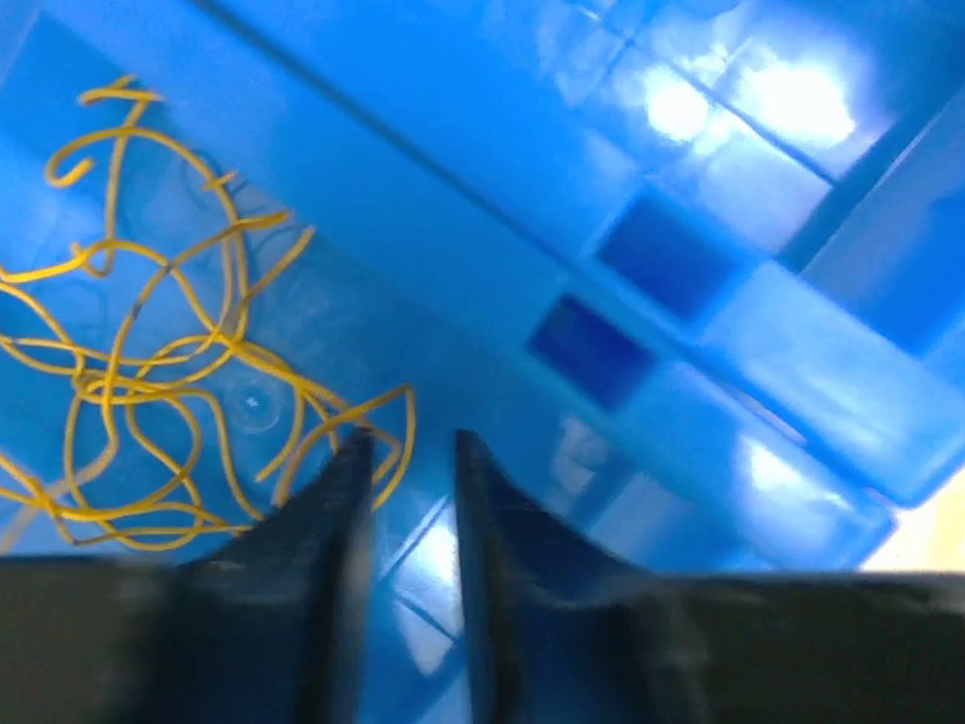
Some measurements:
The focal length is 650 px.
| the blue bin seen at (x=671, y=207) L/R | right |
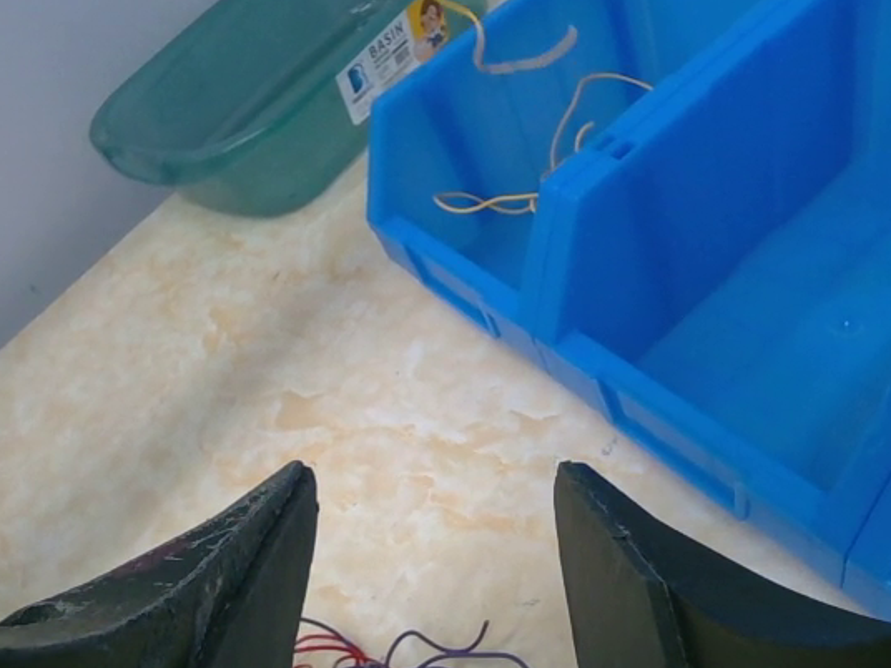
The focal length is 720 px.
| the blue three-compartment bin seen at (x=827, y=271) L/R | right |
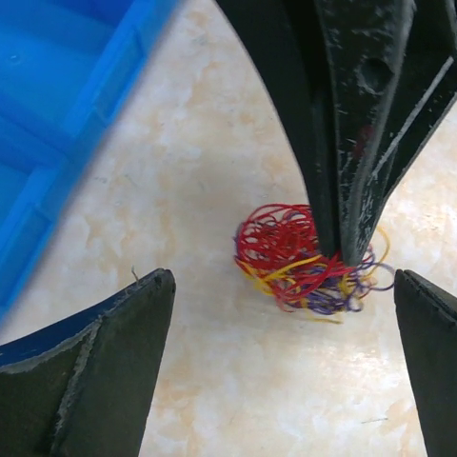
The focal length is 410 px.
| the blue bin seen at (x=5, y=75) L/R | left |
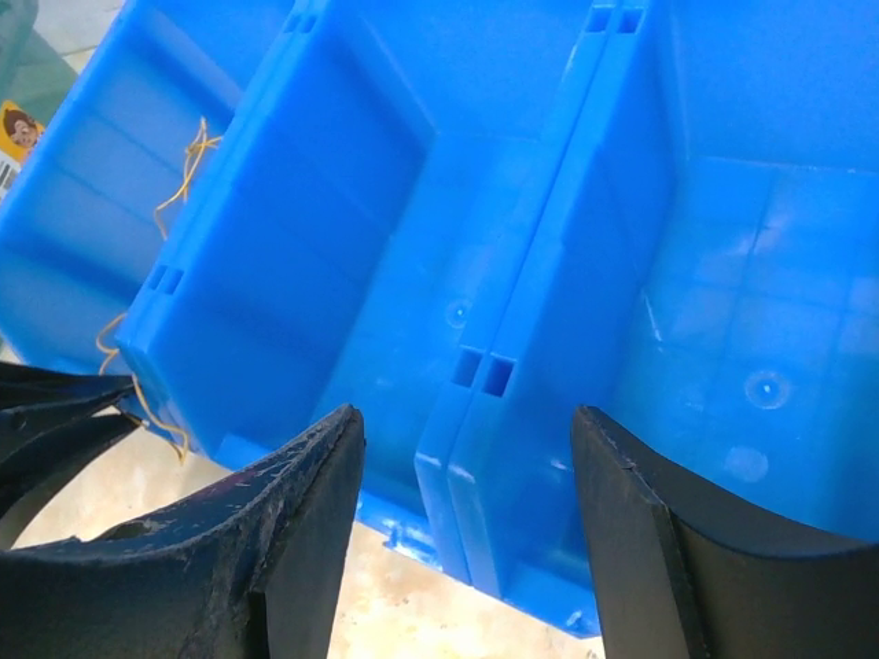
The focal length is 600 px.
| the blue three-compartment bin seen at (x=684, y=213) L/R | right |
